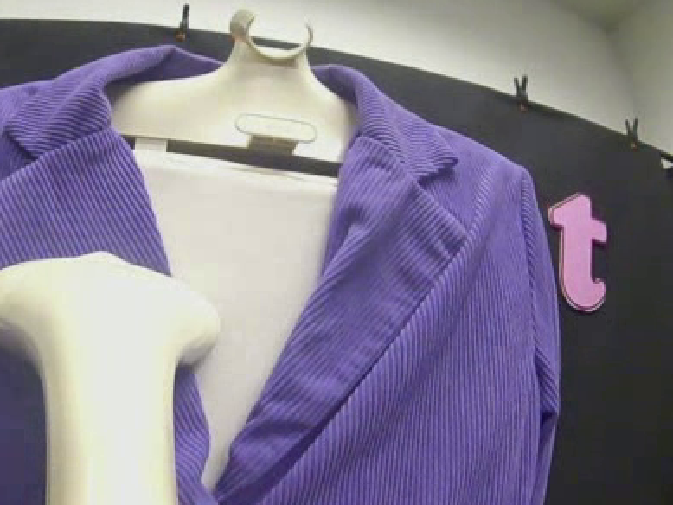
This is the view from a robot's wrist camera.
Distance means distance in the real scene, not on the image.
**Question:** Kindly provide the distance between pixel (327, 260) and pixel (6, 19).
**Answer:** roughly 1.104m

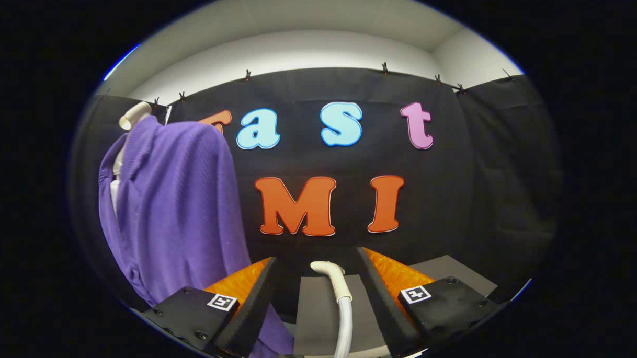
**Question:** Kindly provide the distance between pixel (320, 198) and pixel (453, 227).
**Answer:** roughly 0.758m

